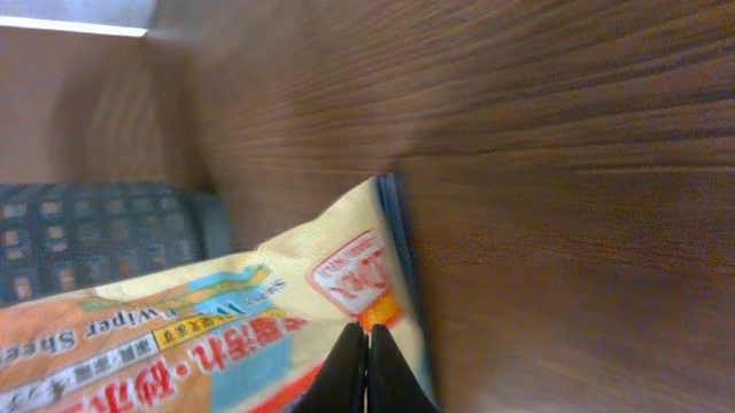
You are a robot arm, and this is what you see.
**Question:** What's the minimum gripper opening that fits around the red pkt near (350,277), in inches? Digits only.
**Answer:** 1.2

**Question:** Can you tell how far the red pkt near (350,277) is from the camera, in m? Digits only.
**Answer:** 0.157

